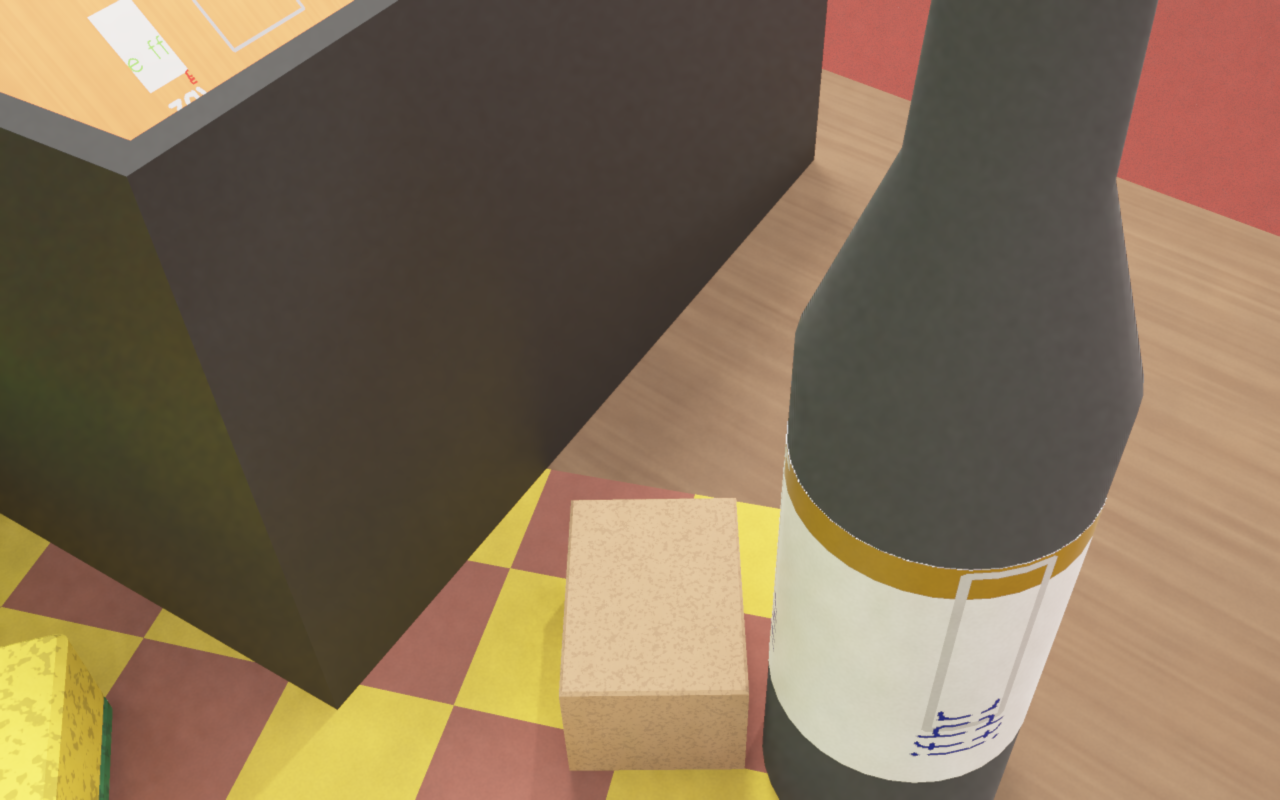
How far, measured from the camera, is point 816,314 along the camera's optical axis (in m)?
0.20

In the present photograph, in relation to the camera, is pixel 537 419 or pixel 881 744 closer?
pixel 881 744

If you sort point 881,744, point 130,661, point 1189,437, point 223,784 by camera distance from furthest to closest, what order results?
1. point 1189,437
2. point 130,661
3. point 223,784
4. point 881,744

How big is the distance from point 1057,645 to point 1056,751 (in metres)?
0.03

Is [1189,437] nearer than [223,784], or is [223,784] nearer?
[223,784]

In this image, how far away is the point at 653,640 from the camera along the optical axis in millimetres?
289

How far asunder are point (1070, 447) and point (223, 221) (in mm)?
156

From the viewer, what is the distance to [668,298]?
0.42m

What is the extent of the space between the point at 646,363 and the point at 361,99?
18.6 centimetres

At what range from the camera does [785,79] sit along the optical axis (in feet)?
1.45

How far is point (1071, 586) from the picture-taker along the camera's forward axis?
227 millimetres

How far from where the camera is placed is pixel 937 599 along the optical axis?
0.694 feet

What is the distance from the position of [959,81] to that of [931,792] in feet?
0.54

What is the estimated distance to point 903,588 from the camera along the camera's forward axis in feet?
0.70

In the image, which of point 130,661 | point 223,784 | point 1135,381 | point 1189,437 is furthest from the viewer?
point 1189,437

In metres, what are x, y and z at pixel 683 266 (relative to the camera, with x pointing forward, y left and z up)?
(0.419, -0.015, 0.047)

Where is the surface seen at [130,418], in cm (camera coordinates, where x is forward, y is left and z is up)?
(26.7, 11.4, -0.4)

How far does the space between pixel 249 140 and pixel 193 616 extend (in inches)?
6.54

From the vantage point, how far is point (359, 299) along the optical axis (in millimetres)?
267

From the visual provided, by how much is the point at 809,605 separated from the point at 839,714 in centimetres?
3.0

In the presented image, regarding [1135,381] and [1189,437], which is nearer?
[1135,381]

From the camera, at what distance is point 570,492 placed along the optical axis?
0.37m

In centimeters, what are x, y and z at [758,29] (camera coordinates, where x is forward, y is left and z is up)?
(40.4, -4.0, 12.6)
